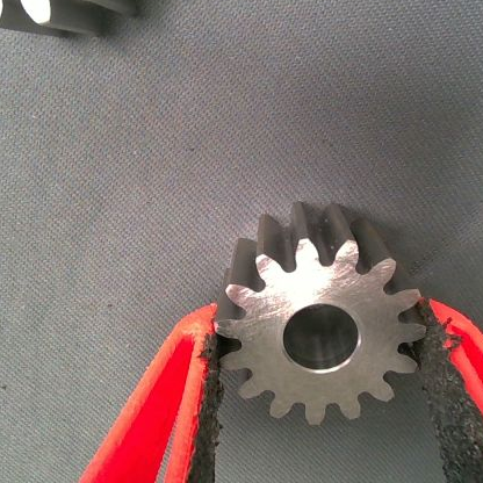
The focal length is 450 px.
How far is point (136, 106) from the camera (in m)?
0.096
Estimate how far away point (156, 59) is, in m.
0.093
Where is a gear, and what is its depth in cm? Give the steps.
Location: (319, 331)
Opposite edges: (225, 295), (424, 334)
Apparent span = √((424 - 225)² + (334 - 295)²) = 203 px
True span ≈ 3.9 cm
Depth = focal length · true span / apparent span = 450 · 3.9 / 203 = 8.6 cm
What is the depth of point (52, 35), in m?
0.087
